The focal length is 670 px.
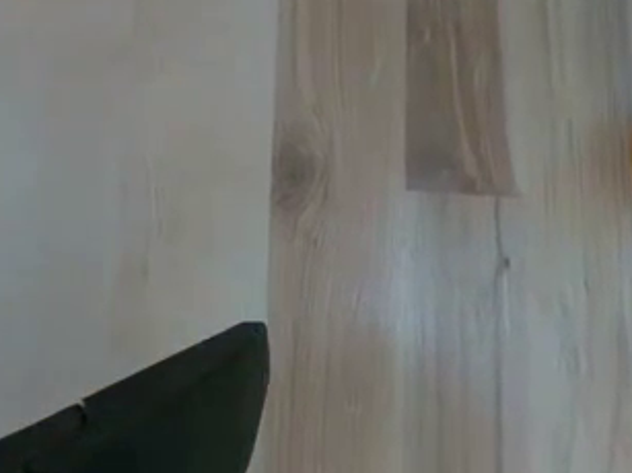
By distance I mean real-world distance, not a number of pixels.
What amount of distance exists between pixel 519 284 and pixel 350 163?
7.1 centimetres

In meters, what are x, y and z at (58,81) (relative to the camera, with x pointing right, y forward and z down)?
(-0.076, 0.217, -0.047)

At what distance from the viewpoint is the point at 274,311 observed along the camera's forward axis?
213 mm

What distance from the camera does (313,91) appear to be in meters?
0.224

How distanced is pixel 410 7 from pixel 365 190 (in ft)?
0.225

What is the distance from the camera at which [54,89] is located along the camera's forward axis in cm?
21.7

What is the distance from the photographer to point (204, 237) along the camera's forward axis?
214 millimetres

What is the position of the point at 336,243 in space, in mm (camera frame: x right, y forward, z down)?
(8, 218, 2)

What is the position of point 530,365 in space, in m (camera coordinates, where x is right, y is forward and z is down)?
(0.073, 0.218, 0.044)

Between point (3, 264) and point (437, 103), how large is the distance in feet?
0.468

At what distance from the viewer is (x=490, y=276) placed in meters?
0.220

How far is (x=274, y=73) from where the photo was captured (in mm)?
224

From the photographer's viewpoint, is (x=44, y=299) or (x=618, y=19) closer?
(x=44, y=299)

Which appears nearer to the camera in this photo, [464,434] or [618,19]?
[464,434]

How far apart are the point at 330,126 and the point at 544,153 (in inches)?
3.04

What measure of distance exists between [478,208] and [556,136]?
0.136ft

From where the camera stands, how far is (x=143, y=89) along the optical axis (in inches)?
8.63

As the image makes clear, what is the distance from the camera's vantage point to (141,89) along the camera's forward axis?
0.219 metres

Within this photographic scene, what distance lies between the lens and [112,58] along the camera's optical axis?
21.9 cm

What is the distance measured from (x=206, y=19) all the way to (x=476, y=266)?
12.0cm
